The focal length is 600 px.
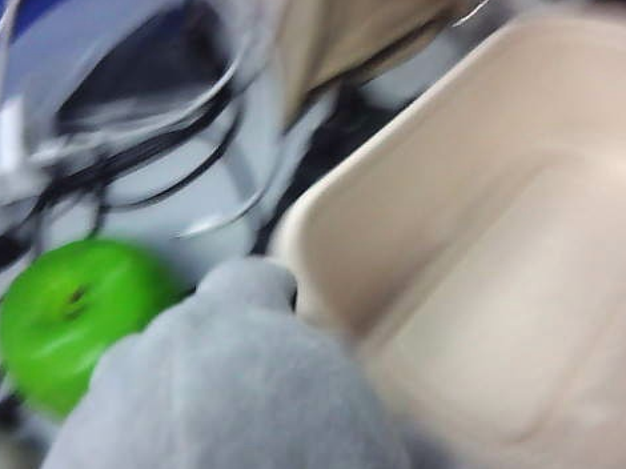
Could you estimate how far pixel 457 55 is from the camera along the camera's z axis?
360 millimetres

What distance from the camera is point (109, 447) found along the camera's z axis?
7.4 cm

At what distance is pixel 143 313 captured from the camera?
237mm

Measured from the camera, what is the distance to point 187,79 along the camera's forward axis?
0.355 metres

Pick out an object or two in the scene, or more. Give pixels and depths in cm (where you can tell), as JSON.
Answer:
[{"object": "octopus", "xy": [227, 443], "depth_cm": 7.3}, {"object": "box", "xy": [513, 277]}]

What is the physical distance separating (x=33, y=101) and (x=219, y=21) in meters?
0.117

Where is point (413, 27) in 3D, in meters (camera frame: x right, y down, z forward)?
(0.055, -0.113, 0.336)

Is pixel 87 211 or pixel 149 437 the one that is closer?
pixel 149 437

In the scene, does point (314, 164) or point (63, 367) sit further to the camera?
point (314, 164)

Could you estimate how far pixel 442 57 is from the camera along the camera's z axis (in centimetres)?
36.1

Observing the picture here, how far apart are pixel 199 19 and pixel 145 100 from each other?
5.9 cm

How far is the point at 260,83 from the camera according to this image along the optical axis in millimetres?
369

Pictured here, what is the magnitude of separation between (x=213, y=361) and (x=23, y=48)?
35.1cm

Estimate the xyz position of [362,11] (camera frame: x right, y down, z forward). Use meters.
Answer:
(0.025, -0.111, 0.306)

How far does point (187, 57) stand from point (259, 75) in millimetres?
46

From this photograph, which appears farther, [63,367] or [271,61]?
[271,61]

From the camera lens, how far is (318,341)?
0.088m

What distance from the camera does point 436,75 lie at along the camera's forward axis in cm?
35.5
